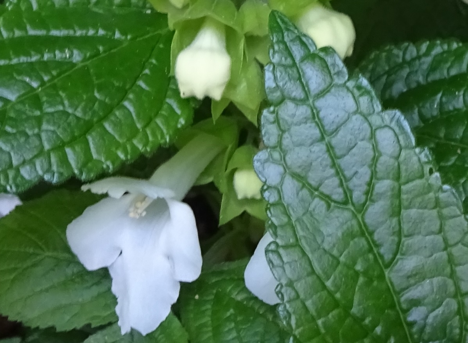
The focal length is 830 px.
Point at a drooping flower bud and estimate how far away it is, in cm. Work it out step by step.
Location: (205, 64)
Endpoints: (196, 96), (215, 20)
Apparent size = √((215 - 196)² + (96 - 20)²) = 78 px
Actual size ≈ 1.2 cm
Distance from the camera = focal length · actual size / apparent size = 830 · 1.2 / 78 = 12.8 cm
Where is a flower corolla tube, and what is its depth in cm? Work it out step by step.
Location: (145, 236)
Endpoints: (121, 330), (198, 136)
Apparent size = √((198 - 121)² + (330 - 136)²) = 209 px
Actual size ≈ 3.7 cm
Distance from the camera = focal length · actual size / apparent size = 830 · 3.7 / 209 = 14.7 cm
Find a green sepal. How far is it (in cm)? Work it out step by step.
Location: (230, 194)
Endpoints: (237, 215), (242, 146)
Apparent size = √((242 - 237)² + (215 - 146)²) = 69 px
Actual size ≈ 1.2 cm
Distance from the camera = focal length · actual size / apparent size = 830 · 1.2 / 69 = 14.4 cm
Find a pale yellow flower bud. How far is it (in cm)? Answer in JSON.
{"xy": [328, 29], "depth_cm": 12.5}
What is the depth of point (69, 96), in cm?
12.7
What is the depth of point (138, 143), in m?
0.128
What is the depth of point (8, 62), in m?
0.129
